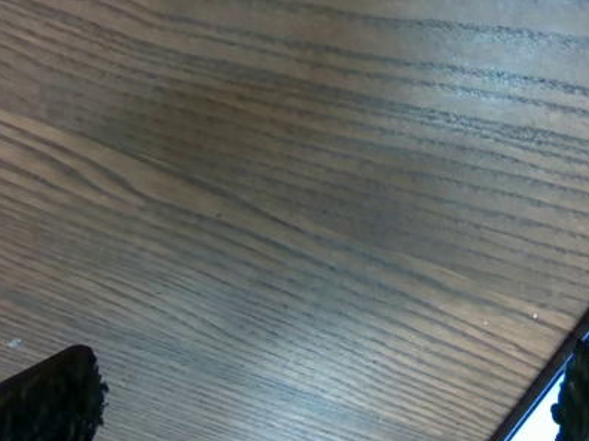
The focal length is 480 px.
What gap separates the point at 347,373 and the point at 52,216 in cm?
13.2

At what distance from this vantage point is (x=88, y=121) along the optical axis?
0.590 ft

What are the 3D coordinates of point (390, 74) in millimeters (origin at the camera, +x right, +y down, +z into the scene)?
(33, -50, 161)

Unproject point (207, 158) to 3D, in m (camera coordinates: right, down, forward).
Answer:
(-0.031, -0.023, 0.179)

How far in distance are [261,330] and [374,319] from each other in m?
0.046

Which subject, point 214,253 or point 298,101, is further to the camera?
point 214,253

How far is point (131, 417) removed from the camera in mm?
222

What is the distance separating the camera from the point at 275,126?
0.564ft

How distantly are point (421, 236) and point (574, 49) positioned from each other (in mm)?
82

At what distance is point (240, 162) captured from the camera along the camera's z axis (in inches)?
7.00

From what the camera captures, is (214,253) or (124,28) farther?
(214,253)

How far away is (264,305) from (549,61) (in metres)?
0.137

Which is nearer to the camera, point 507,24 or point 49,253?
point 507,24

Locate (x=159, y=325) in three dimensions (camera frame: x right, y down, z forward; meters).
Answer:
(-0.054, 0.043, 0.205)

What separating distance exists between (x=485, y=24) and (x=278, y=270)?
0.115 meters

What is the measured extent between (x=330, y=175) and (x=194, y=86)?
0.187 ft

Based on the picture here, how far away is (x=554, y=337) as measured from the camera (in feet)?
0.606

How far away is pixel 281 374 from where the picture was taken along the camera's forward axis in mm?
205

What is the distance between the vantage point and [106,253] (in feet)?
0.644

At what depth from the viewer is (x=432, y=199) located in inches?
6.81

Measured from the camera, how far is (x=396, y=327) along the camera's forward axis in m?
0.192
